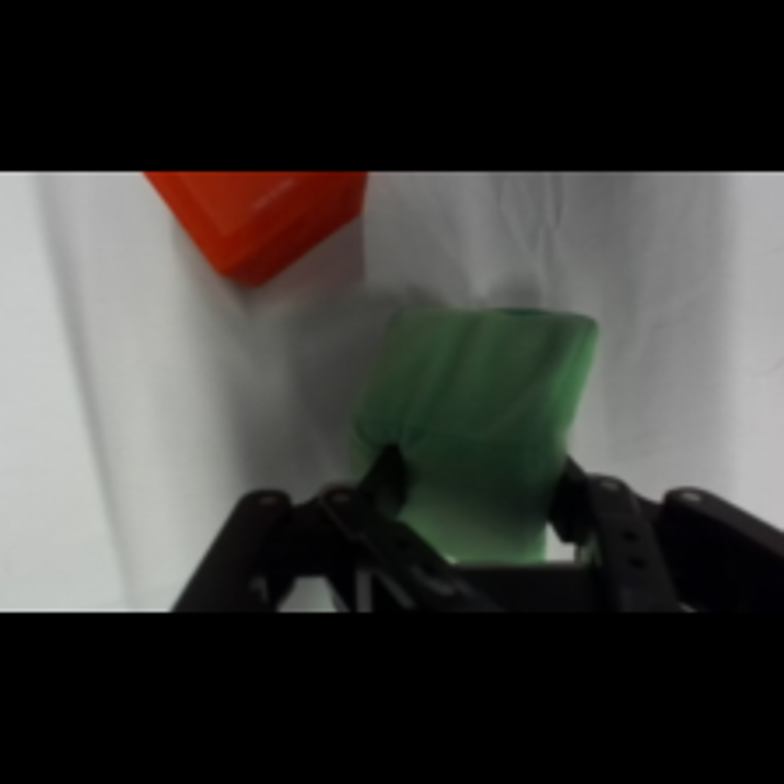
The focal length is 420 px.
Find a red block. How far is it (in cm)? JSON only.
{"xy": [260, 218], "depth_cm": 11.9}
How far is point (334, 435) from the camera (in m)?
0.182
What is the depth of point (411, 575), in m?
0.078
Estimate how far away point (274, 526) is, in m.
0.100
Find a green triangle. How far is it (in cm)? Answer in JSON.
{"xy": [481, 393], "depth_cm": 13.1}
